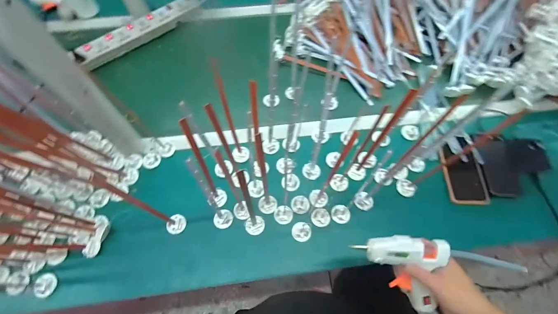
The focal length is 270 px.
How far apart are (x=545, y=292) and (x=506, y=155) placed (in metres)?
0.99

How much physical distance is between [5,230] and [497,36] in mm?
1237

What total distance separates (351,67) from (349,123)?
172 mm

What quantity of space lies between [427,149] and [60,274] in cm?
81.0

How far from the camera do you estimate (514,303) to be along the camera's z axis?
113.8cm

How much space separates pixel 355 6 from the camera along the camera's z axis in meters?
0.70

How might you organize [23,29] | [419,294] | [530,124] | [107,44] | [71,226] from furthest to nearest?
1. [107,44]
2. [530,124]
3. [71,226]
4. [419,294]
5. [23,29]

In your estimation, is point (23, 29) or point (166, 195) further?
point (166, 195)

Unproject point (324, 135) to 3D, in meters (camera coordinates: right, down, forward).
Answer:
(0.107, -0.051, 0.635)

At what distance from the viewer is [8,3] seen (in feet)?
1.01

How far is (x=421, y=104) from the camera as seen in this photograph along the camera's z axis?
690mm

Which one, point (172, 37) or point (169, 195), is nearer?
point (169, 195)

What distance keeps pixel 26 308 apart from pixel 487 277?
62.28 inches

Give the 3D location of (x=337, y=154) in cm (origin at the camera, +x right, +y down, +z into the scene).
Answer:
(13.7, -0.5, 63.6)

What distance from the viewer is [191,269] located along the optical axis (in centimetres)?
54.2

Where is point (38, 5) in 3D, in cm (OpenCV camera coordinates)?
(-69.1, -43.3, 77.4)

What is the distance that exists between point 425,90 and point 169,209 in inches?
27.85

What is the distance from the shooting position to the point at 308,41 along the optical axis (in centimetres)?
72.9

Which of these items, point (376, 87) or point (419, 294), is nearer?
point (419, 294)

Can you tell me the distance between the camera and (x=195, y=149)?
0.39 meters

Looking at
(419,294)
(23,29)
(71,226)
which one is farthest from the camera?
(71,226)

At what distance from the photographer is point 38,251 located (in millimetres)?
514

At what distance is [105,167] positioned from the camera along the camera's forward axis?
1.910 ft
